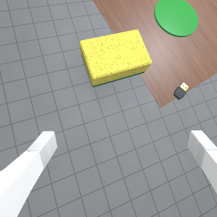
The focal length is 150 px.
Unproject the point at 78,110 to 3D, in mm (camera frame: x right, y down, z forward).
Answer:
(-42, 3, 220)

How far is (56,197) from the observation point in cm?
19.8

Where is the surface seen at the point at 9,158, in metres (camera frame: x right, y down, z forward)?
(-0.122, 0.061, 0.201)

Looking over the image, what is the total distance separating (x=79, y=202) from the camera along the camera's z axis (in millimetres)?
199

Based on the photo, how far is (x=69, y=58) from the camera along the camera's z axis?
233mm

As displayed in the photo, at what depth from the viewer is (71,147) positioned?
0.688ft

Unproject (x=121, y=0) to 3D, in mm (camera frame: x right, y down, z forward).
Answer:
(25, -202, 263)

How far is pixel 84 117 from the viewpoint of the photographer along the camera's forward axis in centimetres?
21.9

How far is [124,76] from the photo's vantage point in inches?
8.79

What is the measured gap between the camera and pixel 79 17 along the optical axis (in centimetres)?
24.8

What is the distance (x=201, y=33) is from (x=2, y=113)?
360mm

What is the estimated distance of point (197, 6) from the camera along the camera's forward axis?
280mm

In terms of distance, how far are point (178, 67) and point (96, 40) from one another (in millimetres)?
150

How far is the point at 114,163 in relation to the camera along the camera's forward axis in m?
0.21

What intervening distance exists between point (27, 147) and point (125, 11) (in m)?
0.27
